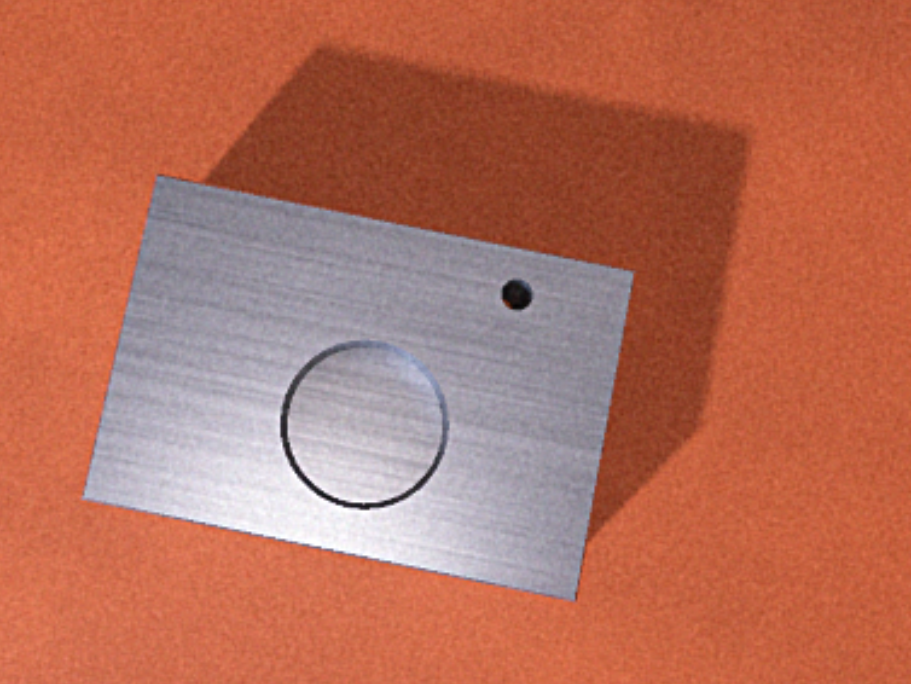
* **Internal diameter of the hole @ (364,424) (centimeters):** 2.6 cm
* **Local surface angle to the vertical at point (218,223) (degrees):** 90°
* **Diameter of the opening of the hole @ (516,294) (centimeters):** 0.5 cm
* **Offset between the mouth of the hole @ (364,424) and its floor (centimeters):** 1.4 cm
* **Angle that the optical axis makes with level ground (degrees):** 83°
